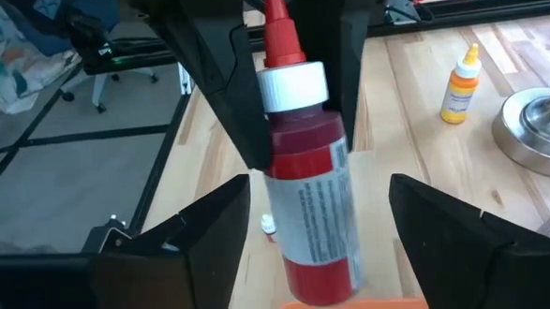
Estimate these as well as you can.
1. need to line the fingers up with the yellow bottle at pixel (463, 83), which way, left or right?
The answer is right.
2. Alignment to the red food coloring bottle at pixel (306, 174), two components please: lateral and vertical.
8 millimeters left and 7 millimeters up should do it.
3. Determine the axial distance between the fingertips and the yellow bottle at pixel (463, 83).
Approximately 290 millimeters.
